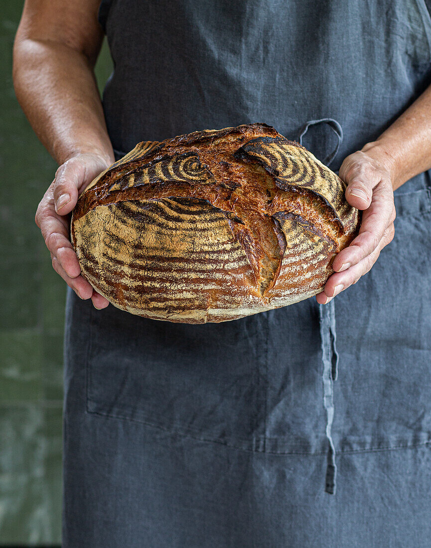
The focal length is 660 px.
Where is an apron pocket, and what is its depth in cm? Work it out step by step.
Location: (180, 376)
Opposite edges: (88, 356), (264, 394)
Size in the image = √((264 − 88)² + (394 − 356)²) = 180 px
Real size ≈ 19.6 cm
Distance = focal length × real size ÷ size in the image = 660 × 19.6 ÷ 180 = 71.9 cm
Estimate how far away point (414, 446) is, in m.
0.699
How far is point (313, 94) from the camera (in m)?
0.673
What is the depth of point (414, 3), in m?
0.675
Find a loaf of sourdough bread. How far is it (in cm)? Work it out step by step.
Location: (211, 226)
Opposite edges: (72, 241), (354, 208)
Size in the image = √((354 − 72)² + (241 − 208)²) = 284 px
Real size ≈ 24.6 cm
Distance = focal length × real size ÷ size in the image = 660 × 24.6 ÷ 284 = 57.2 cm
